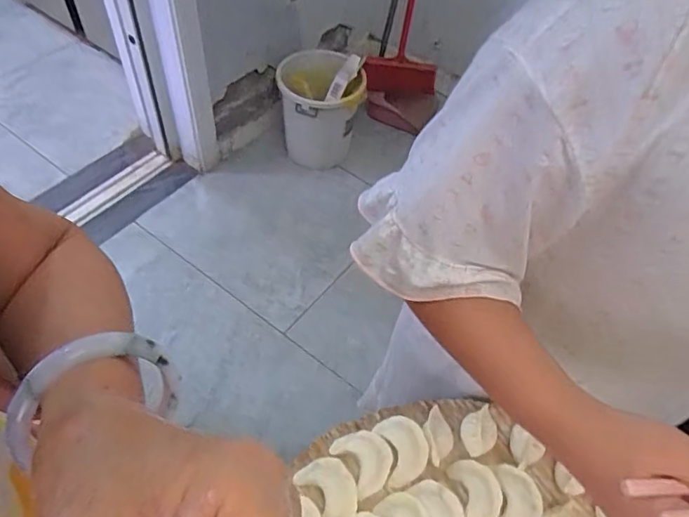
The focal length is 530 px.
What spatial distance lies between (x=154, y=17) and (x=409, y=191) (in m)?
1.16

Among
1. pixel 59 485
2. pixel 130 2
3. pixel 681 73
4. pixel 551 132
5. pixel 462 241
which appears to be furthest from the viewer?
pixel 130 2

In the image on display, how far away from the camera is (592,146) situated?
28.3 centimetres

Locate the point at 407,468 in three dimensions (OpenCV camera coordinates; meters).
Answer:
(0.059, 0.198, 0.502)

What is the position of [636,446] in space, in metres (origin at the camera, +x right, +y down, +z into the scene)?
(0.150, 0.096, 0.272)

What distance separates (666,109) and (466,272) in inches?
5.85

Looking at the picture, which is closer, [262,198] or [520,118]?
[520,118]

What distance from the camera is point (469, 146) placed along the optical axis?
0.33 metres

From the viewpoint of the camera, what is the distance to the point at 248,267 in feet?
4.94

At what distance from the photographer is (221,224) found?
1.60 metres

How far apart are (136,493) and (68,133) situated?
198.3 centimetres

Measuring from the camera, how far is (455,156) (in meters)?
0.34

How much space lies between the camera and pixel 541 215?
0.34 meters

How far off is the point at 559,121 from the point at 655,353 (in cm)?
22.6

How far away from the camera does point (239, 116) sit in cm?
177.7

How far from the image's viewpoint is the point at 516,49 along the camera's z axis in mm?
290

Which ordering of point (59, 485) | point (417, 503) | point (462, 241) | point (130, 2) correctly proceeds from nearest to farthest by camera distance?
point (59, 485) < point (462, 241) < point (417, 503) < point (130, 2)

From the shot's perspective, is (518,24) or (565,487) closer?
(518,24)

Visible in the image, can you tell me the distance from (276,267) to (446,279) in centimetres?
117.9

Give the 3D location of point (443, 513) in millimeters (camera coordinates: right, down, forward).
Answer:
(88, 227, 473)

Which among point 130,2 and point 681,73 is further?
point 130,2

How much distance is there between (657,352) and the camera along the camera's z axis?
0.41 metres

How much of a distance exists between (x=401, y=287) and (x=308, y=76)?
1.36 m
